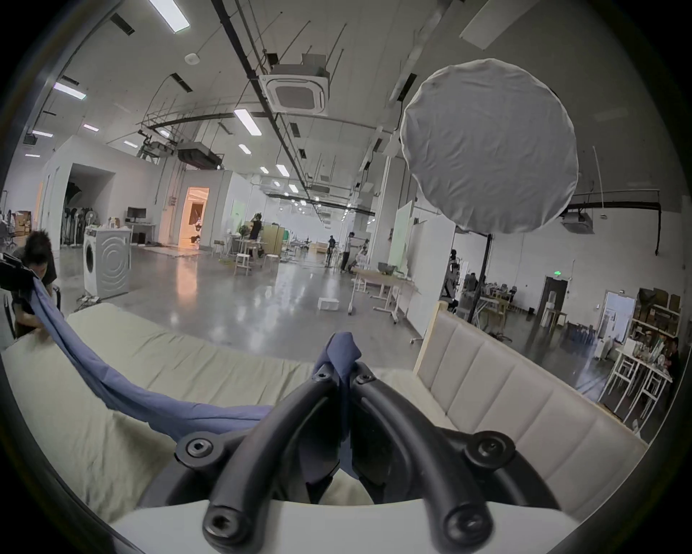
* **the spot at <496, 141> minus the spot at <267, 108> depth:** -2.48 metres
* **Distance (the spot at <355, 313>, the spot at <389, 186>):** 4.07 metres
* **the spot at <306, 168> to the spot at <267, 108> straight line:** 4.17 metres
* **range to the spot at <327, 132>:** 5.56 metres
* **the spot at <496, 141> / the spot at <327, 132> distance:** 6.61 metres
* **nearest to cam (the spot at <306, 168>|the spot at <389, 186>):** the spot at <389, 186>
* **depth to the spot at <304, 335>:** 2.19 metres
